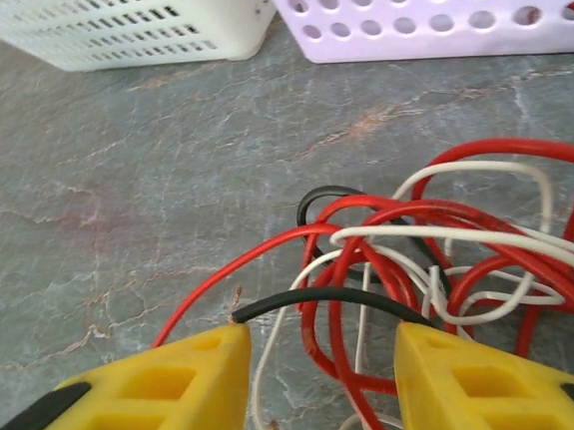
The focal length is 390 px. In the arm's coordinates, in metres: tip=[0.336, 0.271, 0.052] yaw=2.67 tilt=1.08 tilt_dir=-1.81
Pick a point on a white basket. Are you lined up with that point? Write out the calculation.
White basket: pixel (83, 15)
Where the gripper would land if lowered vertically: (359, 361)
Gap right in the picture ≈ -0.130 m
Gap up in the picture ≈ 0.175 m
Picture right, in the arm's axes = (cos(yaw), sin(yaw)) = (cos(2.67), sin(2.67)) = (-0.891, 0.454)
Picture up, in the arm's axes = (-sin(yaw), cos(yaw)) = (-0.454, -0.891)
Move = gap right · picture right + gap up · picture up = -0.130 · (-0.891, 0.454) + 0.175 · (-0.454, -0.891) = (0.036, -0.215) m
Goal = tip + move = (0.336, 0.271) + (0.036, -0.215) = (0.372, 0.056) m
Length of the move = √(0.036² + (-0.215)²) = 0.218 m
Lined up (within 0.02 m)? 0.218 ≥ 0.02, so no
